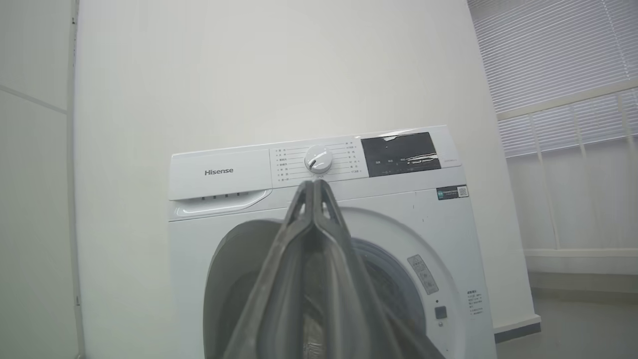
### what is distance of pixel <576, 131> to the camera
Approximately 127.0 cm

### what is distance of the washing machine seen at <219, 171> to the camera
Approximately 49.1 cm

### what is distance of pixel <528, 209> to the camera
Approximately 151.3 cm

### what is distance of pixel <566, 100> to the camera
Approximately 128.1 cm

### what is distance of pixel <56, 40> to the camera
Approximately 94.9 cm

### what is distance of pixel <378, 59> to the camera
Approximately 120.3 cm

### Estimate the real-world distance between the washing machine seen at <219, 171> and pixel <576, 131>.
Approximately 181.6 cm

### Find the distance between pixel <566, 100> and pixel <56, 40>.
Approximately 249.7 cm

